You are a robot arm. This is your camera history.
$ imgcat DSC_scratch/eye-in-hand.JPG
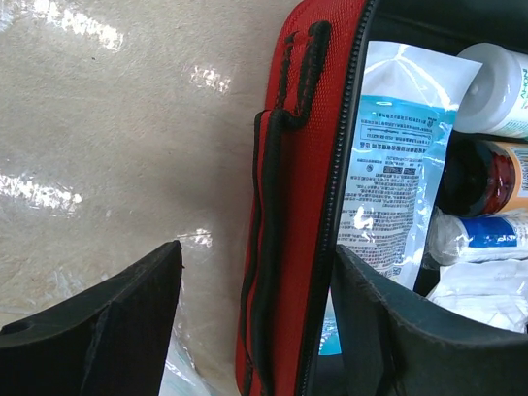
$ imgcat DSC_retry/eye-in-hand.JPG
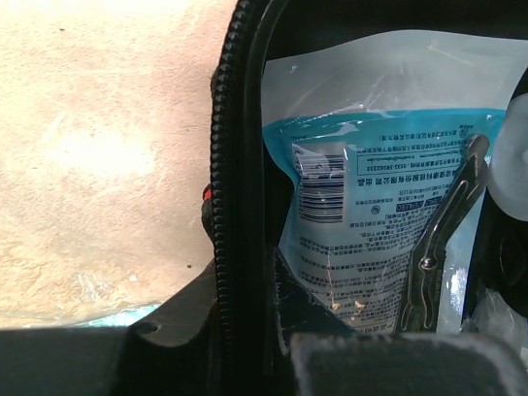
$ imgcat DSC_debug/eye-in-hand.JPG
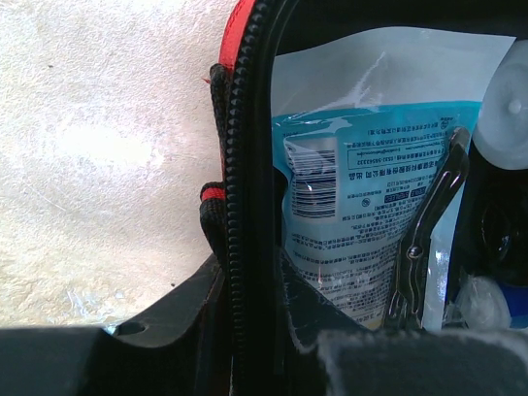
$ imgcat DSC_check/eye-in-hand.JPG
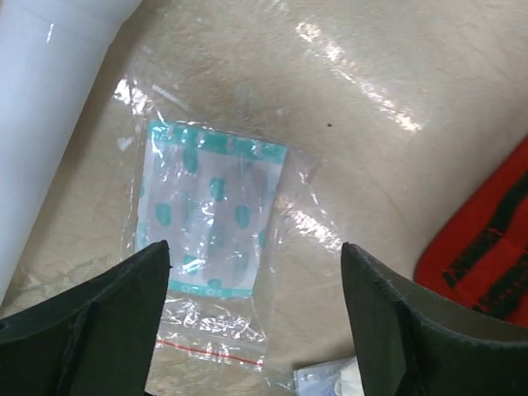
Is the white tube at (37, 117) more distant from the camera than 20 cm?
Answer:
no
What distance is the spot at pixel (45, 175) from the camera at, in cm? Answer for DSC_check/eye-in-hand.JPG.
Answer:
16.0 cm
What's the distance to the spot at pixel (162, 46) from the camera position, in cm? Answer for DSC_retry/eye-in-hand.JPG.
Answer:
13.9 cm
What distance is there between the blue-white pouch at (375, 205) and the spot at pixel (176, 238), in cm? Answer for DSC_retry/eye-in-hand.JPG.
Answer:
8.6 cm
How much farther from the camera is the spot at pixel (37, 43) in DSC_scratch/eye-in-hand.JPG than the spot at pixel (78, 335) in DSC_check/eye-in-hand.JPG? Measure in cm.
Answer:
8.3 cm
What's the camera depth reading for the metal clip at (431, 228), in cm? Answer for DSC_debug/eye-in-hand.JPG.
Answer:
15.5 cm
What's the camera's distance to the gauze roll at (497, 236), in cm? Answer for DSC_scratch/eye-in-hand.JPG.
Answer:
21.4 cm
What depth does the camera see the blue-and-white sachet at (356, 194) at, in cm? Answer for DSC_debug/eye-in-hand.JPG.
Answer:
14.2 cm
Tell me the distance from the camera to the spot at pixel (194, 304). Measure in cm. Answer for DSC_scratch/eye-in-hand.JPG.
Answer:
21.2 cm
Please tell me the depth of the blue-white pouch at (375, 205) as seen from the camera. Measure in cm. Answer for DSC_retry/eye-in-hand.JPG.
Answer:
14.2 cm
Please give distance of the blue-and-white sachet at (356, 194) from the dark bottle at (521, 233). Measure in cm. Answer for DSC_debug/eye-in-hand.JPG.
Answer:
7.3 cm
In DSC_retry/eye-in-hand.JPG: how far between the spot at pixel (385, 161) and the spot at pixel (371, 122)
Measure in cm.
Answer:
1.6 cm
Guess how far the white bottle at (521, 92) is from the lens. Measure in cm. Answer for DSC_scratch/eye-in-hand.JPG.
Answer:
17.6 cm
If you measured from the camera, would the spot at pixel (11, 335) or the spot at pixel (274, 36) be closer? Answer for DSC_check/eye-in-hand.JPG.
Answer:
the spot at pixel (11, 335)
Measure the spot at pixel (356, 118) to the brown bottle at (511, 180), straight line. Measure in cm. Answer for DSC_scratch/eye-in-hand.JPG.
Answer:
12.1 cm
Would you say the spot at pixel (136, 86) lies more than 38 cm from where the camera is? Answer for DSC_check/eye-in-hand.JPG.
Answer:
no
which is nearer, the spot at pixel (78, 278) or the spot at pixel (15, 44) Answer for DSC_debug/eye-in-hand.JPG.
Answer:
the spot at pixel (15, 44)
